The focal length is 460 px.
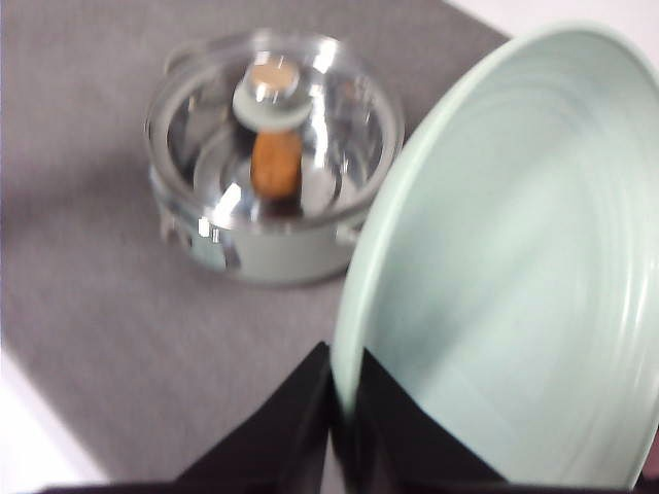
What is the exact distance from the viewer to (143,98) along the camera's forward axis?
61.6cm

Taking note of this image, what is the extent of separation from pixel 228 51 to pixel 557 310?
417 mm

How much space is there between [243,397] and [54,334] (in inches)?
7.88

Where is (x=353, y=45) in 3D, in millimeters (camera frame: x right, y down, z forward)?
(22, -298, 696)

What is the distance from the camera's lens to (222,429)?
43.7cm

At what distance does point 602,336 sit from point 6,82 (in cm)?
73.1

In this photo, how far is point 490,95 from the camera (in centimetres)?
13.8

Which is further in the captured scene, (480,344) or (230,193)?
(230,193)

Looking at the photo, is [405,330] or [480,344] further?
[480,344]

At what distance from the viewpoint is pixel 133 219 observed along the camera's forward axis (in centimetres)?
53.2

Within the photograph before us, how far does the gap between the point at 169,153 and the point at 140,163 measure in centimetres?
15.5

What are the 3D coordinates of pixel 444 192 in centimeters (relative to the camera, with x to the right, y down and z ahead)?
(3.3, -1.6, 14.4)

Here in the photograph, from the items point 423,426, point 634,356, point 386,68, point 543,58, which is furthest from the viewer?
point 386,68

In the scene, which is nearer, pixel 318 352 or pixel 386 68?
pixel 318 352

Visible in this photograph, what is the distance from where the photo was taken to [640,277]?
0.21 meters

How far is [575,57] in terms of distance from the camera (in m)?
0.15

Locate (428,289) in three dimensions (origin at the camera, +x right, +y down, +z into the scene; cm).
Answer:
(2.9, 1.4, 15.1)

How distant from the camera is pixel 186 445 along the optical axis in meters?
0.43

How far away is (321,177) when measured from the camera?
1.788ft

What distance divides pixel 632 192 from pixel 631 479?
0.403ft

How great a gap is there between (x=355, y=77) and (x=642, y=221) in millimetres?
338

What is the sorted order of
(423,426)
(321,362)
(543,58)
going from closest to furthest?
1. (423,426)
2. (321,362)
3. (543,58)

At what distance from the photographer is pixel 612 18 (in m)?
0.62
